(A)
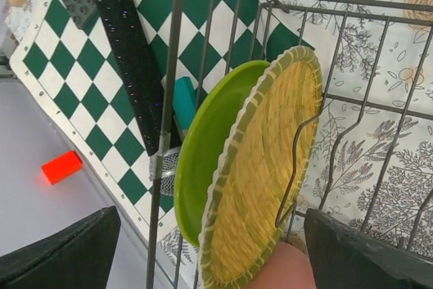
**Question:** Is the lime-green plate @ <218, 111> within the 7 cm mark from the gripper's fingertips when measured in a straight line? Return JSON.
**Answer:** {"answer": false}

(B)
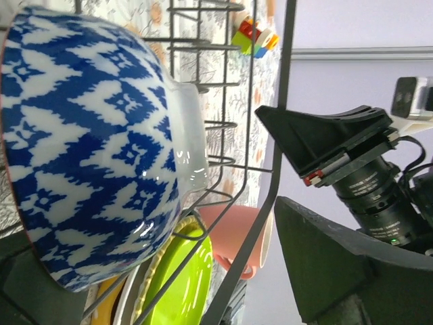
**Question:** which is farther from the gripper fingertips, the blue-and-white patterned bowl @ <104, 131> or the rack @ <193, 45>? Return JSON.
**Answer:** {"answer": "rack"}

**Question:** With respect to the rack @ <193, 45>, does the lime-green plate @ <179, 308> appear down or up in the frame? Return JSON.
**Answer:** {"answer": "down"}

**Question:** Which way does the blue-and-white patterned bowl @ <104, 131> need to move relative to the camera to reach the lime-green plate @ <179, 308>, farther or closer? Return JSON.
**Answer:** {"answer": "farther"}

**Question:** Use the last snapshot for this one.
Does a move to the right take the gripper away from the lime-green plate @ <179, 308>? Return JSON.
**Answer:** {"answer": true}

